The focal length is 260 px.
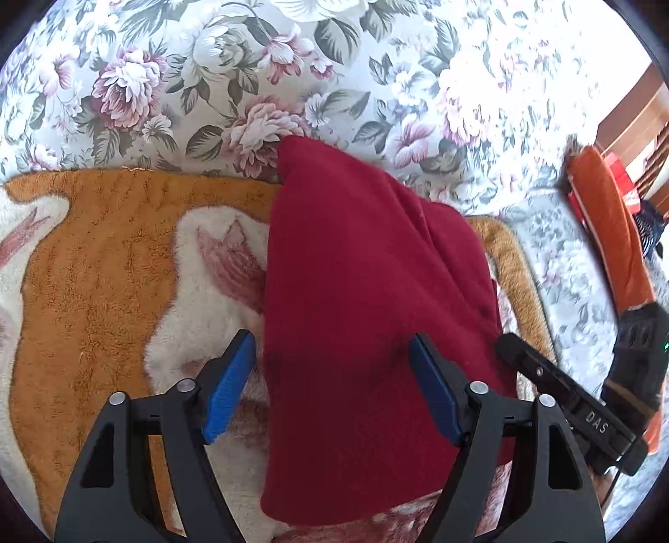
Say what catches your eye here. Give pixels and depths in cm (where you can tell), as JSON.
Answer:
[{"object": "dark red garment", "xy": [368, 292], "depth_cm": 13.4}, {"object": "floral-print backrest", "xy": [292, 62], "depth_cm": 17.1}, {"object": "orange cushion", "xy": [606, 233]}, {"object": "plush blanket", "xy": [96, 259]}]

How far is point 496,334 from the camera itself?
15.5 cm

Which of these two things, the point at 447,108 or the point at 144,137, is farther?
the point at 447,108

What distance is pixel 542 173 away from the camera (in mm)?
320

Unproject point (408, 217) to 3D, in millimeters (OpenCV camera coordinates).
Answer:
(57, -41, 182)

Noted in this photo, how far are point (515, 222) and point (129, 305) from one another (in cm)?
50.3

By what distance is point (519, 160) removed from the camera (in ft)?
0.973

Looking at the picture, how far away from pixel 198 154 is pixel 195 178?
24 millimetres

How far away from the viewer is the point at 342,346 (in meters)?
0.120

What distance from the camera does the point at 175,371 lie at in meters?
0.130

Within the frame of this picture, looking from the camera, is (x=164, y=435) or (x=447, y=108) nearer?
(x=164, y=435)

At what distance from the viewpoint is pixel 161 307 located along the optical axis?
5.81 inches

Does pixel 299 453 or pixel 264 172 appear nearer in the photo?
pixel 299 453

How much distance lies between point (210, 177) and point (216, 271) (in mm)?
111

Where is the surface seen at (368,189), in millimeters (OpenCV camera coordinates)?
(26, -61, 177)

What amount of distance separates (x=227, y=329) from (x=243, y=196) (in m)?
0.131

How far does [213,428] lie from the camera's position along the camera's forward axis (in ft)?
0.203

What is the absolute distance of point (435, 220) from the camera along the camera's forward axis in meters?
0.200
